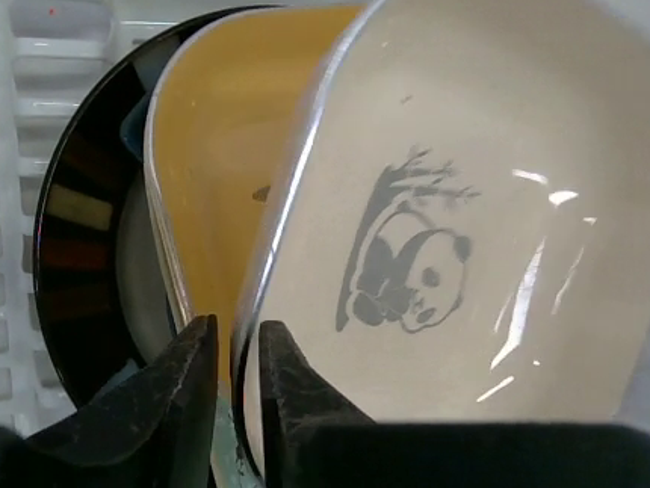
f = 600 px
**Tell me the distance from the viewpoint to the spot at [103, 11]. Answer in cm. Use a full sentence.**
The estimated depth of the spot at [103, 11] from the camera is 24.6 cm.

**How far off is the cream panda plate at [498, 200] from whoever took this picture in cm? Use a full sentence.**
The distance from the camera to the cream panda plate at [498, 200] comes out to 21.5 cm.

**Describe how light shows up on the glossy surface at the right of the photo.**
Bright white streaks and spots of glare

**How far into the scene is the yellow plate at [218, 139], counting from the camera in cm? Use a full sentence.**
In this image, the depth of the yellow plate at [218, 139] is roughly 19.8 cm.

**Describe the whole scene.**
Several dishes stand close together in a white plastic rack, seen from close up. A cream dish with a grey panda is in front, with a yellow dish and a dark, black-rimmed round one behind it. Two dark gripper fingers at the bottom are on either side of the cream dish's edge.

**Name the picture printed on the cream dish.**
A grey panda beside a branching plant

